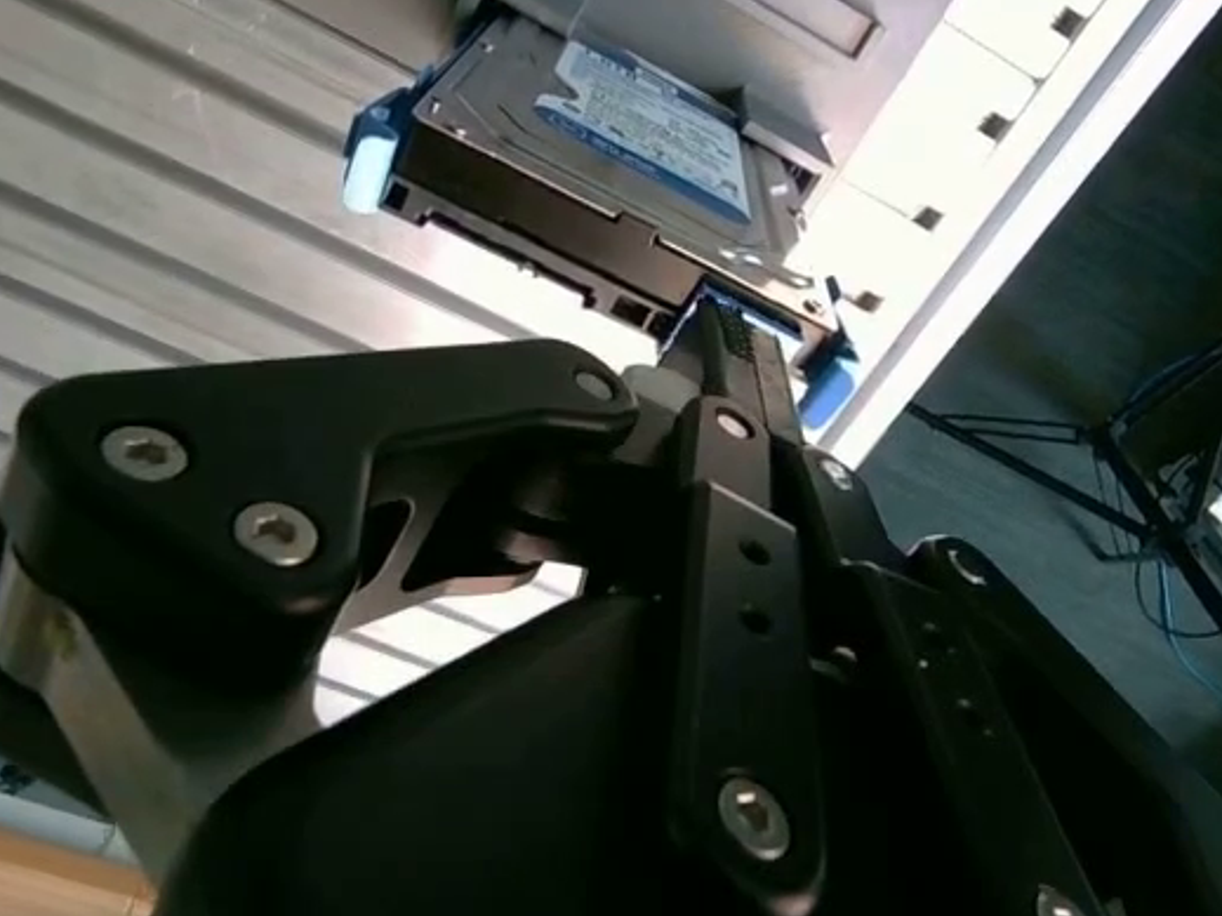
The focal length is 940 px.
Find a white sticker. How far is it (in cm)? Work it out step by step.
Position in the image: (627, 109)
Opposite edges: (556, 72), (743, 172)
Span in pixels = sqrt((743 - 556)^2 + (172 - 72)^2) = 212 px
Actual span: about 5.7 cm
Depth = focal length * actual span / span in pixels = 940 * 5.7 / 212 = 25.3 cm
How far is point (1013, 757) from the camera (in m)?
0.08
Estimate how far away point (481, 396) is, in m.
0.10
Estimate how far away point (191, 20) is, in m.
0.32
